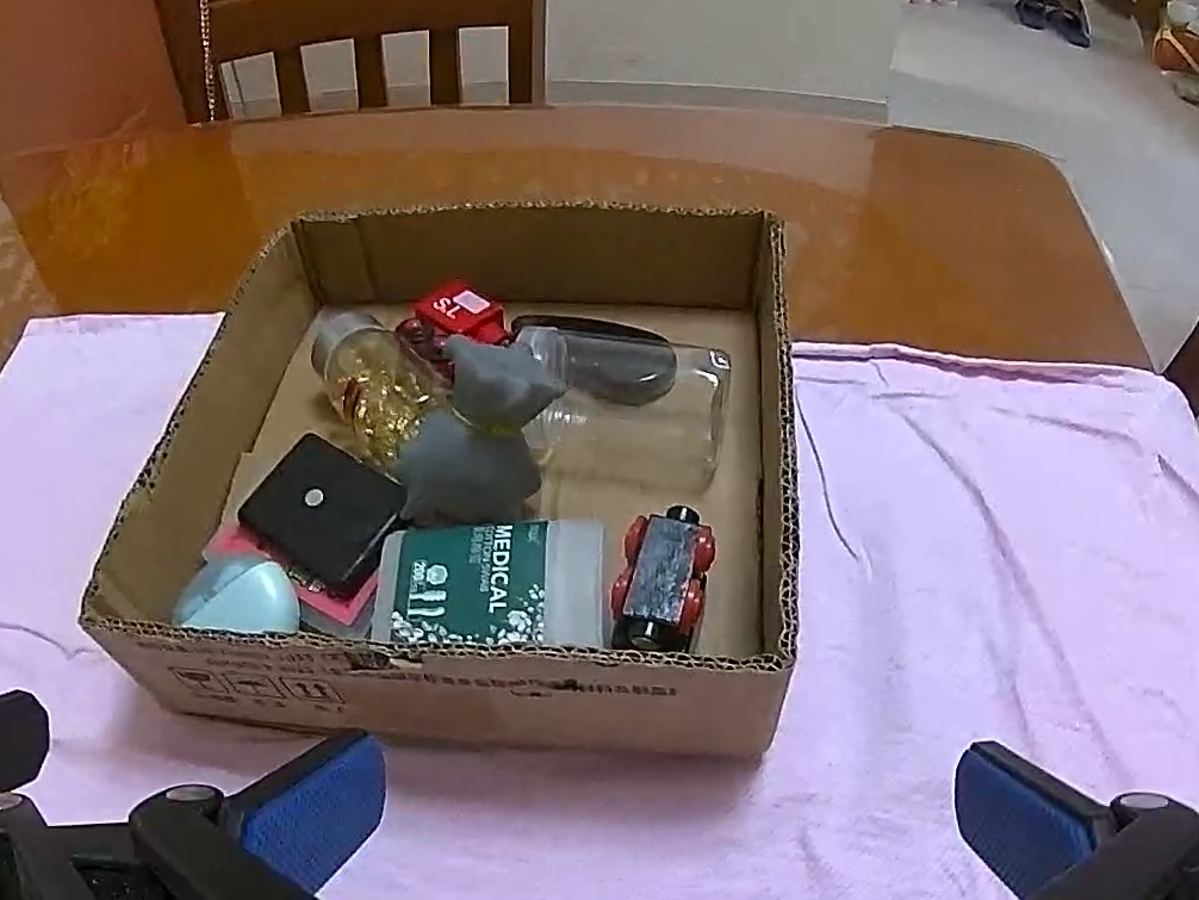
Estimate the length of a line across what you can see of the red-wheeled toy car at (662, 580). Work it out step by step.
Physical size ~ 3.0 cm
Edge pixels: (620, 571), (705, 590)
Apparent size = sqrt((705 - 620)**2 + (590 - 571)**2) = 87 px
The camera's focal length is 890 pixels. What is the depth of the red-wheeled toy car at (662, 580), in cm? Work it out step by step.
Depth = focal length * physical size / apparent size = 890 * 3.0 / 87 = 30.7 cm
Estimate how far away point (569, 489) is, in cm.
37.3
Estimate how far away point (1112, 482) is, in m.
0.403
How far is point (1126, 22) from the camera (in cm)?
272.9
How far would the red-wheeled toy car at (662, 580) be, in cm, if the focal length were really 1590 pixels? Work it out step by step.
Depth = focal length * physical size / apparent size = 1590 * 3.0 / 87 = 54.8 cm
